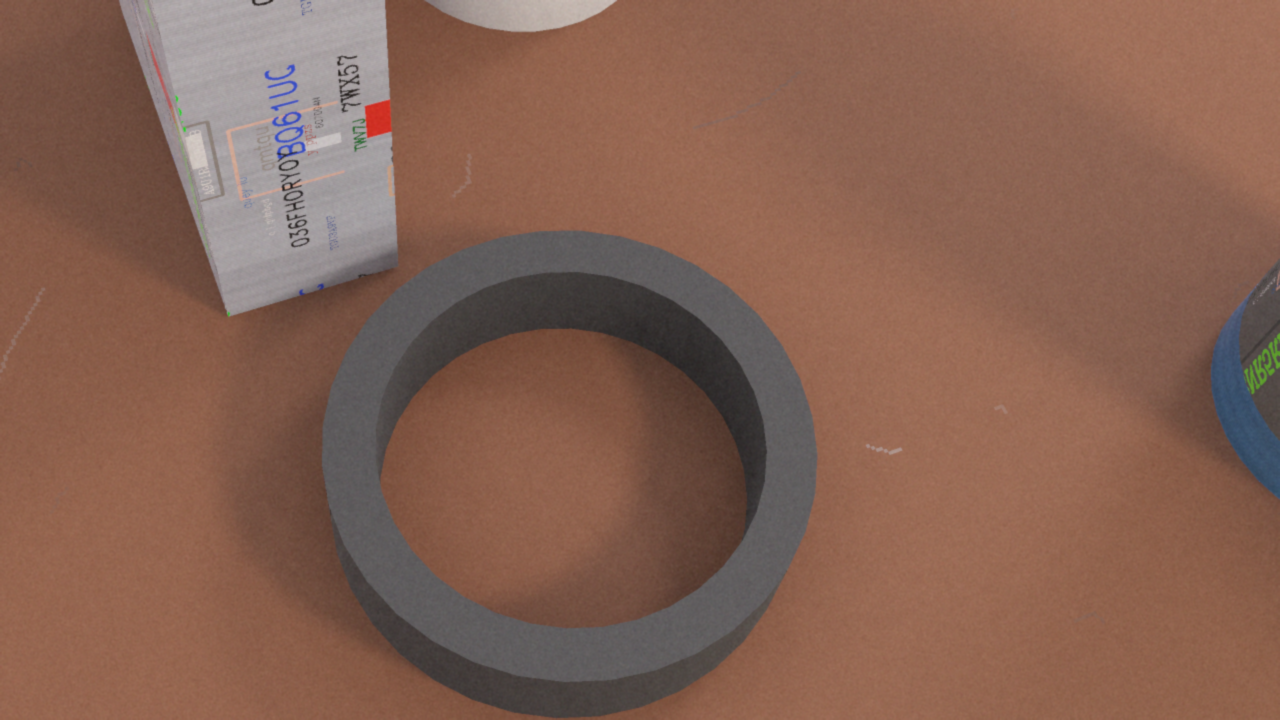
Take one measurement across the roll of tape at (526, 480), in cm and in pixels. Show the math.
Real span ~ 9.5 cm
Endpoints: (330, 513), (814, 432)
Apparent span = sqrt((814 - 330)**2 + (513 - 432)**2) = 491 px
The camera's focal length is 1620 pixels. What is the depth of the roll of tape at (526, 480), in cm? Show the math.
Distance = focal length * real span / apparent span = 1620 * 9.5 / 491 = 31.3 cm
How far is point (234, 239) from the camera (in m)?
0.322
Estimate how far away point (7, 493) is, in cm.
32.3
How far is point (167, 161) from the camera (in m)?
0.363
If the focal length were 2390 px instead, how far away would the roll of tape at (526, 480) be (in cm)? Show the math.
Distance = focal length * real span / apparent span = 2390 * 9.5 / 491 = 46.2 cm
